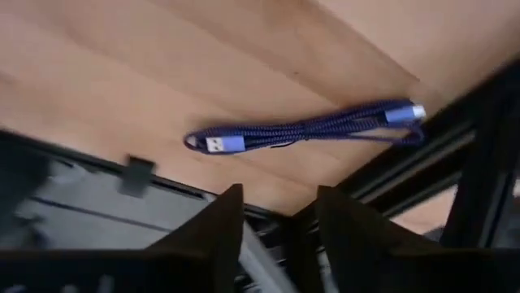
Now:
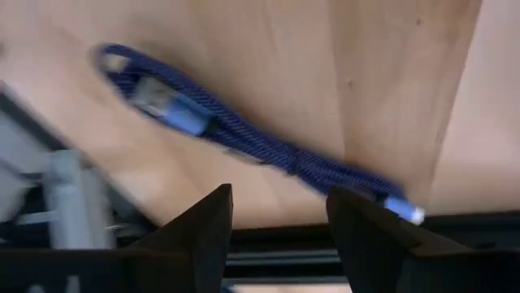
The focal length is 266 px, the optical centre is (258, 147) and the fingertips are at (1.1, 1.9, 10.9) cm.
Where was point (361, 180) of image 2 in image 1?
[356, 115]
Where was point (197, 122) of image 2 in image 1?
[240, 143]
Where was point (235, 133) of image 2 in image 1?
[260, 137]
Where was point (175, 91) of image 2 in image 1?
[220, 137]
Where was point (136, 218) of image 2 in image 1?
[272, 219]
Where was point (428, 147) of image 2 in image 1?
[382, 64]
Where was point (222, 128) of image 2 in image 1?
[252, 139]
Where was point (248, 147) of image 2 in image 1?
[273, 140]
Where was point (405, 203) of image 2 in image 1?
[400, 110]
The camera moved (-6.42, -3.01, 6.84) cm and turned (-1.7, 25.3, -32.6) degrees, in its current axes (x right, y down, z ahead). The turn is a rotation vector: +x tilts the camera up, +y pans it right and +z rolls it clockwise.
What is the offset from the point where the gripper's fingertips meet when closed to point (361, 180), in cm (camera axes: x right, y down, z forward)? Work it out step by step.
In image 1: (356, 115)
Lens distortion: small
Without the rotation = (356, 115) rotated by (1.7, -25.3, 32.6) degrees = (244, 132)
Disparity in x = 244 - 361 = -117 px
Pixels from centre = 244 - 258 = -14 px
Depth = (focal length · move right - pixels from centre · move ahead) / disparity = (266 · (-6.42) - (-14) · 6.84) / (-117) = (-1707.72 - (-95.76)) / (-117) = -1611.96 / (-117) = 13.8 cm
Right of the camera = (x - centre x) · depth / focal length = (361 - 258) · 13.8 / 266 = 5.3 cm
Down from the camera = (y - centre y) · depth / focal length = (180 - 147) · 13.8 / 266 = 1.7 cm
From the fingertips = (right, down, depth) - fingertips = (5.3, 1.7, 13.8) - (1.1, 1.9, 10.9) = (4.2, -0.2, 2.9) cm
Between the fingers? no
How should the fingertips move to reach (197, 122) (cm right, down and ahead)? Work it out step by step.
In image 1: (240, 143)
Lens distortion: small
Without the rotation = (240, 143) rotated by (1.7, -25.3, 32.6) degrees = (125, 88)
Disparity in x = 125 - 197 = -72 px
Pixels from centre = 125 - 258 = -133 px
Depth = (focal length · move right - pixels from centre · move ahead) / disparity = (266 · (-6.42) - (-133) · 6.84) / (-72) = (-1707.72 - (-909.72)) / (-72) = -798 / (-72) = 11.1 cm
Right of the camera = (x - centre x) · depth / focal length = (197 - 258) · 11.1 / 266 = -2.5 cm
Down from the camera = (y - centre y) · depth / focal length = (122 - 147) · 11.1 / 266 = -1.0 cm
From the fingertips = (right, down, depth) - fingertips = (-2.5, -1.0, 11.1) - (1.1, 1.9, 10.9) = (-3.6, -2.9, 0.2) cm
Between the fingers? no
